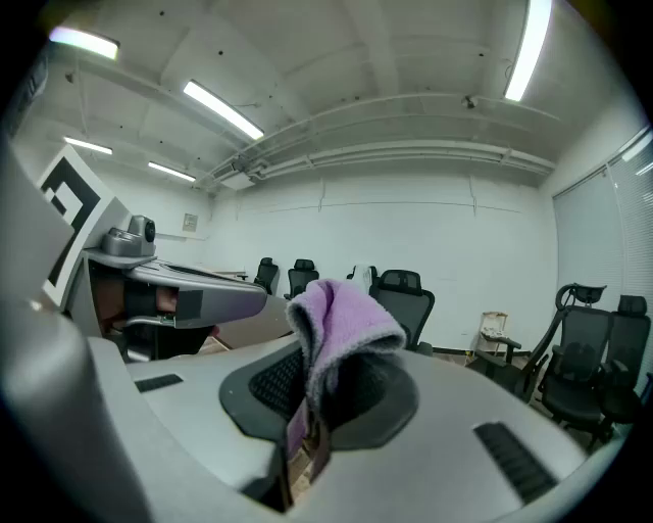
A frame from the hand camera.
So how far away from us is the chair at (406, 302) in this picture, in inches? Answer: approximately 43.0 in
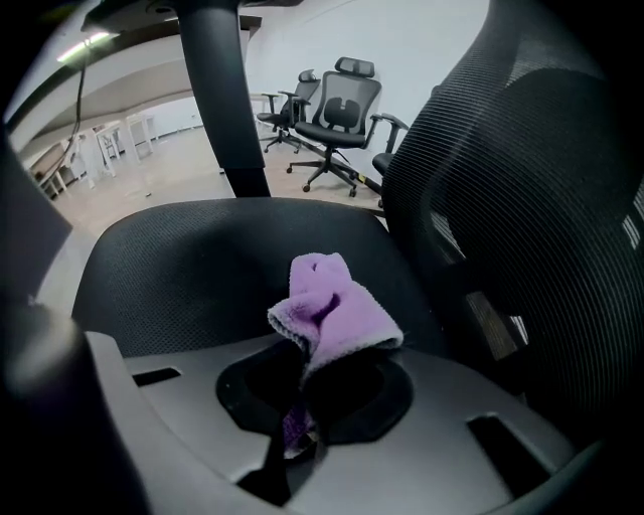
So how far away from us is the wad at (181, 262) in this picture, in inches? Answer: approximately 4.2 in
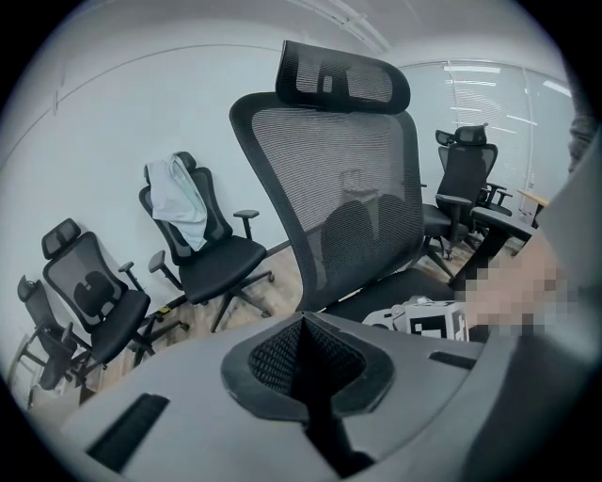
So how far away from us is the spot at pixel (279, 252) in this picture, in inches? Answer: approximately 58.6 in
